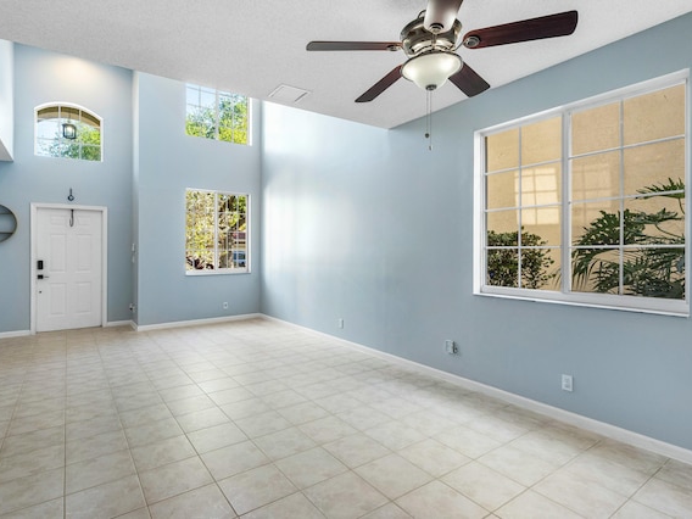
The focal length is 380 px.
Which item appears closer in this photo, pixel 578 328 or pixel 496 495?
pixel 496 495

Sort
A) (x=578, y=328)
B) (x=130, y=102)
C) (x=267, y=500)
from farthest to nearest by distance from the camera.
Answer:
(x=130, y=102) → (x=578, y=328) → (x=267, y=500)

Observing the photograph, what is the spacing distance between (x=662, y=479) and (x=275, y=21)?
3533 millimetres

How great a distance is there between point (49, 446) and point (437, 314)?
333cm

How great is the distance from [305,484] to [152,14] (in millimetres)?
2887

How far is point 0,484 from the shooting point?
205 cm

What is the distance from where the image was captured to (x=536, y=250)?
3.32 meters

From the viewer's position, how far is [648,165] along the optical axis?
2696mm

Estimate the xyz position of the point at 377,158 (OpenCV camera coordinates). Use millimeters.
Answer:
(372, -1226, 4644)

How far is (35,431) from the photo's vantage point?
105 inches

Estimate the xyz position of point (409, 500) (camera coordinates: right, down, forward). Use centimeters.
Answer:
(33, 125, 199)

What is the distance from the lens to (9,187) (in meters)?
5.46

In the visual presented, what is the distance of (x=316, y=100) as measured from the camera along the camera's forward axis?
3.58 meters

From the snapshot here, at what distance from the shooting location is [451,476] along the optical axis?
7.24 ft

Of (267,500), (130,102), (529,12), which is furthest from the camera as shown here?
(130,102)

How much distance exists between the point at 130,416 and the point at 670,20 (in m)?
4.67

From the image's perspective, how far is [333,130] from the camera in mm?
5356

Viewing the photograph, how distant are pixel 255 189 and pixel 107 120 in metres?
2.66

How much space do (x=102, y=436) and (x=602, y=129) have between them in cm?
426

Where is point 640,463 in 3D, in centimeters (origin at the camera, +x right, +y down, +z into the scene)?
(179, 125, 238)

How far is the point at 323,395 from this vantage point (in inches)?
134

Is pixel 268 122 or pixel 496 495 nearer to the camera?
pixel 496 495

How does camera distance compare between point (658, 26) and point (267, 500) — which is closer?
point (267, 500)
